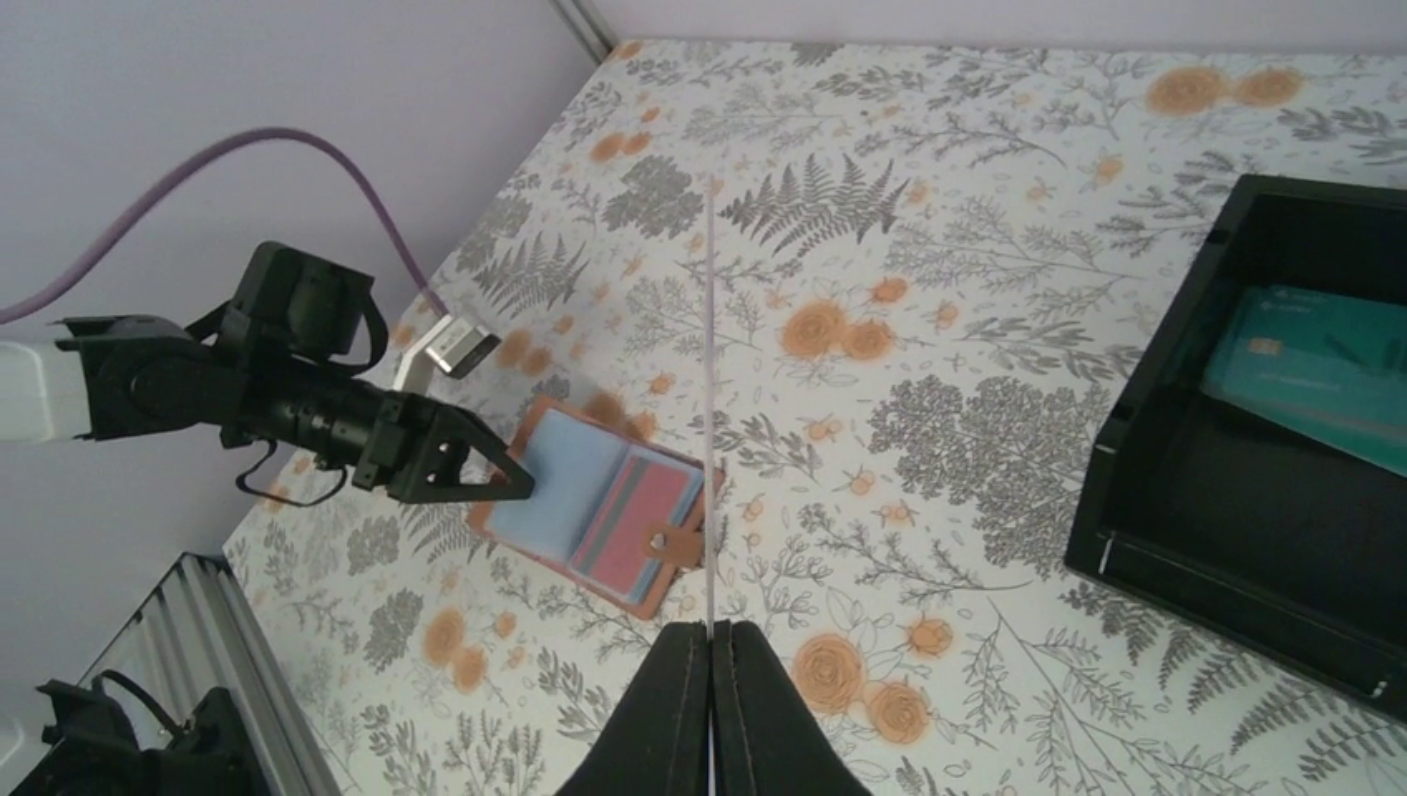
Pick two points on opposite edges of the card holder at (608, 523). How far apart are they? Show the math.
True span: about 10.1 cm
Edge pixels: (565, 576), (637, 442)
Span in pixels = sqrt((637 - 565)^2 + (576 - 442)^2) = 152 px
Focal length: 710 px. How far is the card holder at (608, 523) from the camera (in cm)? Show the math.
Distance = focal length * true span / span in pixels = 710 * 10.1 / 152 = 47.2 cm
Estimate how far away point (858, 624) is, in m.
0.37
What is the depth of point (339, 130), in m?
0.70
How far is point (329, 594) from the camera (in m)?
0.60
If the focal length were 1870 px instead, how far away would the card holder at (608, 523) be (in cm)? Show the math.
Distance = focal length * true span / span in pixels = 1870 * 10.1 / 152 = 124.3 cm
